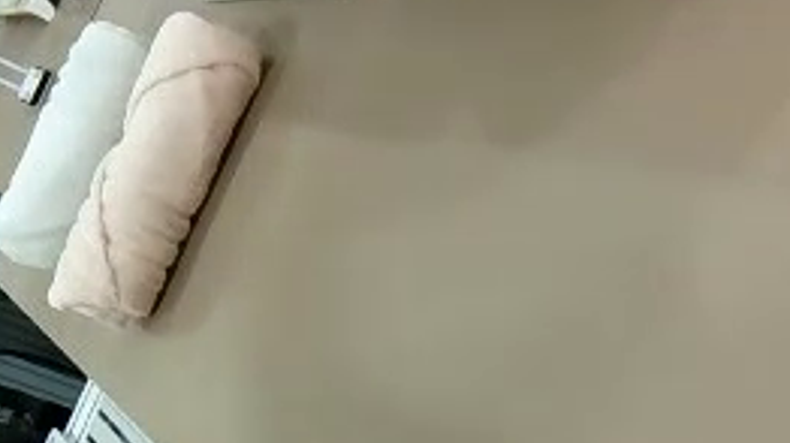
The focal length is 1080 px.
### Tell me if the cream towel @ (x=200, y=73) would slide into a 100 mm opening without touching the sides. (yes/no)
yes

